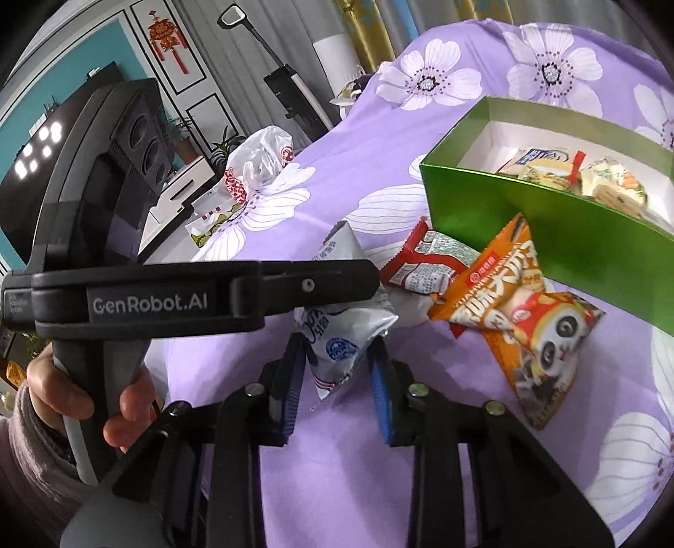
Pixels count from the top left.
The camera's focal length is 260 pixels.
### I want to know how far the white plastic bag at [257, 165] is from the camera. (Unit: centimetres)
68.7 cm.

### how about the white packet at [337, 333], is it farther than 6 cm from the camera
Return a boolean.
True

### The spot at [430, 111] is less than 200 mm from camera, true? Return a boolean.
False

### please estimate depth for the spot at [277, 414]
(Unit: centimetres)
7.0 cm.

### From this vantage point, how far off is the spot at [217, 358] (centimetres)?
18.9 cm.

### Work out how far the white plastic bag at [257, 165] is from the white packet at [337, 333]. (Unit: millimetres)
711 mm.

